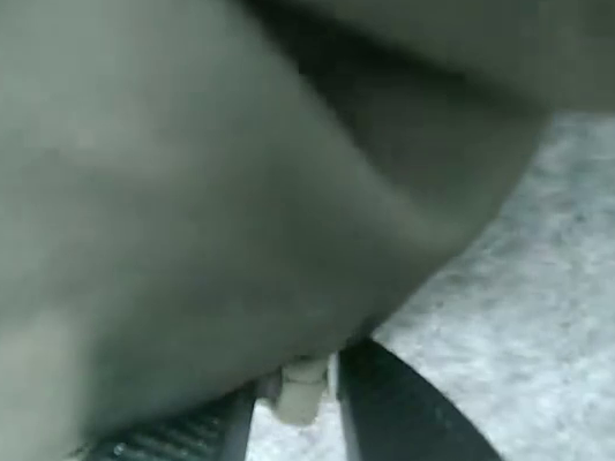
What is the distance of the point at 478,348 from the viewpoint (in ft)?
0.413

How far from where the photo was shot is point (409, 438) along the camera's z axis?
87 mm

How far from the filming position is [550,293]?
119 mm

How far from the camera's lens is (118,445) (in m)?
0.087

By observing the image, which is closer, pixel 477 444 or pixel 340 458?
pixel 477 444

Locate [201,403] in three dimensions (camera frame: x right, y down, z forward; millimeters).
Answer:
(-20, 33, 100)

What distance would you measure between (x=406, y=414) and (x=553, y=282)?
0.050 m

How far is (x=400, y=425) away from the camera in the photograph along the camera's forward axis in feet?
0.298

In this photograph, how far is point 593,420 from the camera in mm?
128

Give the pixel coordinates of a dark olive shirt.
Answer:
(180, 171)

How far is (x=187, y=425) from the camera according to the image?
3.65 inches

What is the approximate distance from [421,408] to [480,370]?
3.8cm

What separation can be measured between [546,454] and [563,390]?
0.019 m

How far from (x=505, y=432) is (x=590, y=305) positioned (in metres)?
0.039

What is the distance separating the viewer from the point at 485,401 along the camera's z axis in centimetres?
13.0

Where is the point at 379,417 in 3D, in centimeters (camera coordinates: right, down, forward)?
(1.3, 3.4, 9.4)
